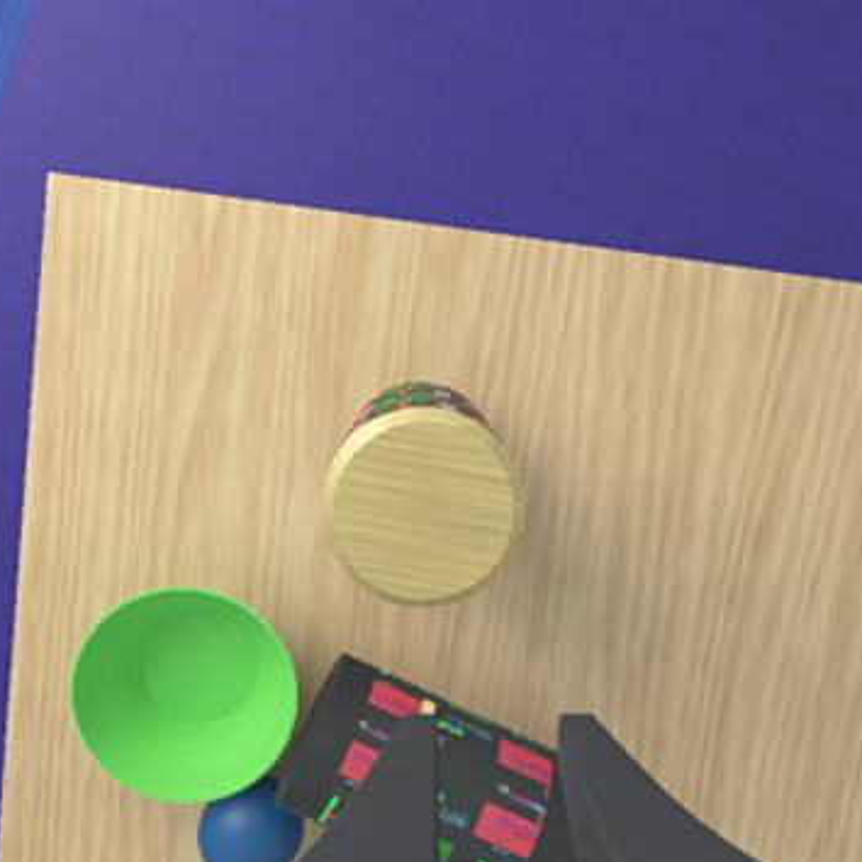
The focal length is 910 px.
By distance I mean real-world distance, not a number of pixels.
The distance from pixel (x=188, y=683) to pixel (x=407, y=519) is 7 inches.
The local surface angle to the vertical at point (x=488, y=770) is 41 deg.
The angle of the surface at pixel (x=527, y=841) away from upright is 74 deg.
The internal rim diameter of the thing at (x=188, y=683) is 4 inches.
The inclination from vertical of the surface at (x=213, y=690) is 90 deg.
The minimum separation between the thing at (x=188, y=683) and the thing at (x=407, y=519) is 2 inches.
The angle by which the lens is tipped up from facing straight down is 7 deg.
